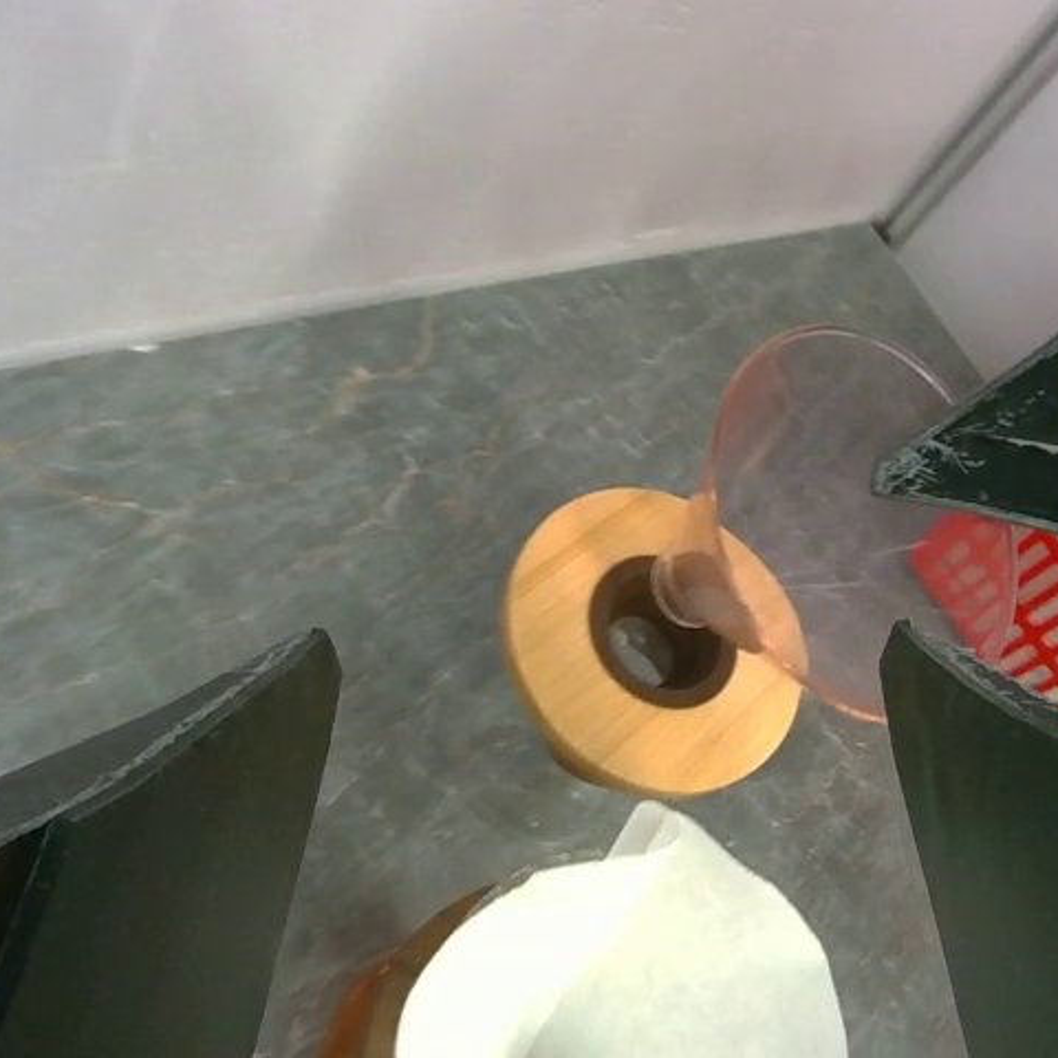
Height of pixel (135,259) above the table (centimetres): 5.1
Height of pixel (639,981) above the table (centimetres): 21.8
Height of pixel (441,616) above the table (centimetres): 0.0
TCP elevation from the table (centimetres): 30.9
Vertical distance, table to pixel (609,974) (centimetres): 21.8
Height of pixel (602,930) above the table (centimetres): 21.9
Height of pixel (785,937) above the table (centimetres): 21.8
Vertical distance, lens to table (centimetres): 43.7
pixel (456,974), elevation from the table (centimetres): 21.4
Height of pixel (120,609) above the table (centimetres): 0.0
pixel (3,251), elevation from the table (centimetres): 6.5
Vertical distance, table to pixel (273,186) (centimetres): 8.7
